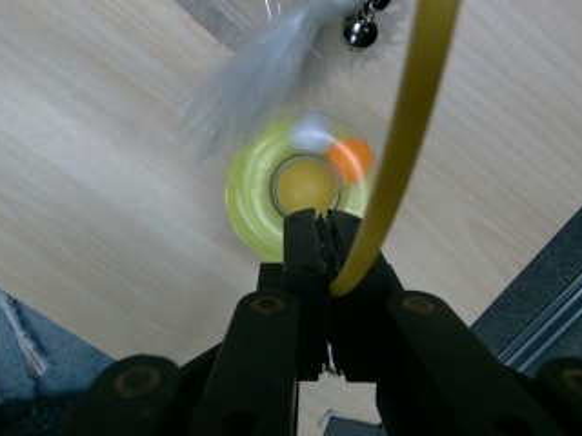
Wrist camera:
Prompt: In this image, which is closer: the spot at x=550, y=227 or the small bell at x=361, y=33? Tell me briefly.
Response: The small bell at x=361, y=33 is closer to the camera.

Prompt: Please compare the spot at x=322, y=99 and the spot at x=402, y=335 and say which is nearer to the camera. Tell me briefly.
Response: Going with the spot at x=402, y=335.

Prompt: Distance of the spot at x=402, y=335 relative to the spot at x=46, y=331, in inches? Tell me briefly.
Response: Best guess: 14.0 inches.

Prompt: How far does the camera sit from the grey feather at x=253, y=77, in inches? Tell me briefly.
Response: The camera is 10.4 inches from the grey feather at x=253, y=77.

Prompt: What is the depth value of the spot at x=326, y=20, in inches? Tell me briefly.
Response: Maybe 10.1 inches.

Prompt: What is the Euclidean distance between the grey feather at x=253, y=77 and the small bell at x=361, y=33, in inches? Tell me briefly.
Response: Around 2.9 inches.

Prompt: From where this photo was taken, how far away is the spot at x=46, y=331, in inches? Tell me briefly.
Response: Its depth is about 13.0 inches.

